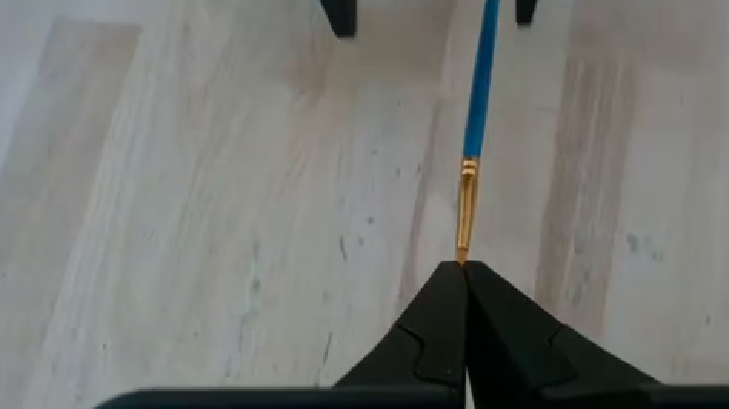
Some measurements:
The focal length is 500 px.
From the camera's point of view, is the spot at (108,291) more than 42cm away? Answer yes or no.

no

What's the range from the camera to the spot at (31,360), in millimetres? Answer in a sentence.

Measured from the camera, the spot at (31,360) is 211mm away.

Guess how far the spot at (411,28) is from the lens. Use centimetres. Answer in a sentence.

Seen from the camera, the spot at (411,28) lies at a depth of 19.8cm.

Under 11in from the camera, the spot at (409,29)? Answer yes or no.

yes

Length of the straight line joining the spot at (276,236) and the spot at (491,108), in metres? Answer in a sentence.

The vector from the spot at (276,236) to the spot at (491,108) has a length of 0.095m.

